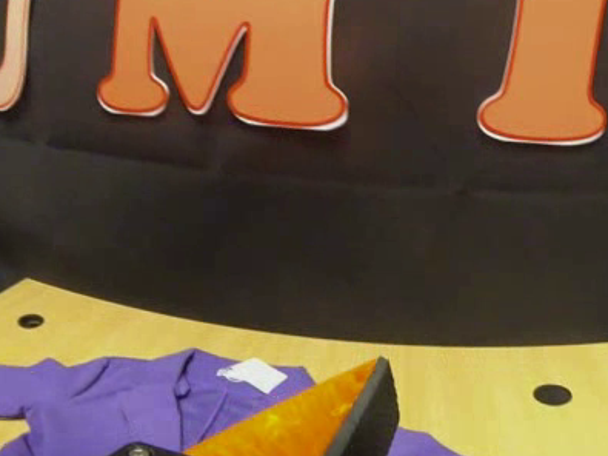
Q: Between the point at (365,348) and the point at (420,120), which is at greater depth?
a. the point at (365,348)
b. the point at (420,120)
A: a. the point at (365,348)
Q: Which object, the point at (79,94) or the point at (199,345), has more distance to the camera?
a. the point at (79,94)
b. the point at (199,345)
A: b. the point at (199,345)
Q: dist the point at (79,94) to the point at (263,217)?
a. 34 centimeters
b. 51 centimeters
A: a. 34 centimeters
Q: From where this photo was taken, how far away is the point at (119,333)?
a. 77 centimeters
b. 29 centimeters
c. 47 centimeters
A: a. 77 centimeters
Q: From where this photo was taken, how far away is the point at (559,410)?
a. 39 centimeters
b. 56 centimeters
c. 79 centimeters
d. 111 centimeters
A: b. 56 centimeters
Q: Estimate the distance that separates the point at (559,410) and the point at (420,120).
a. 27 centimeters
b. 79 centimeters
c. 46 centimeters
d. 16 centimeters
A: c. 46 centimeters
